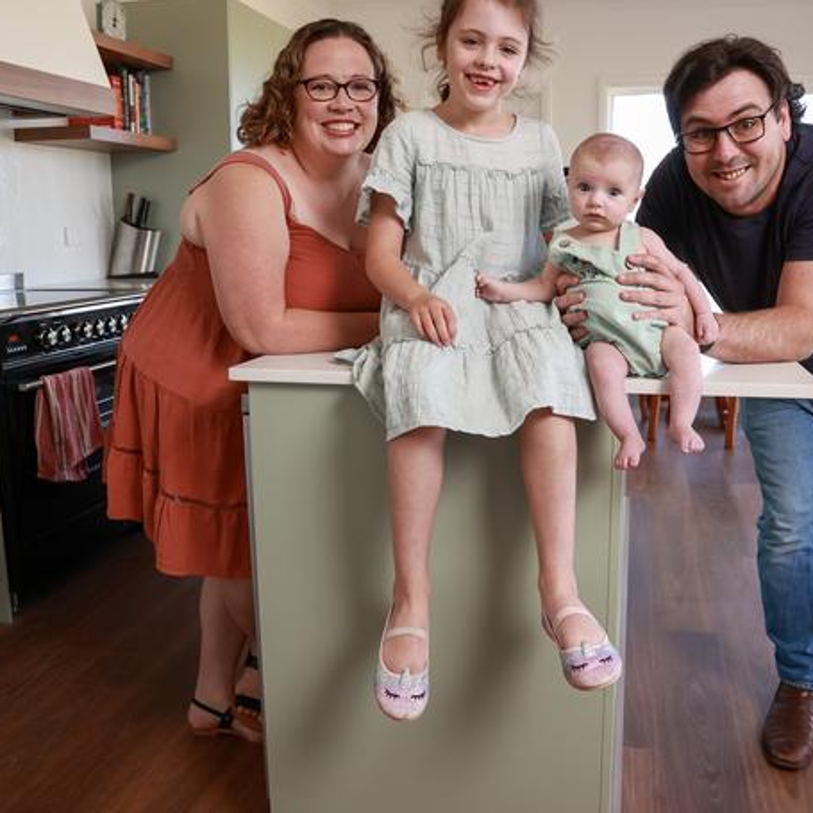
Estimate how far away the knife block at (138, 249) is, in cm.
398.8
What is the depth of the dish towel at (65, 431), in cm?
262.5
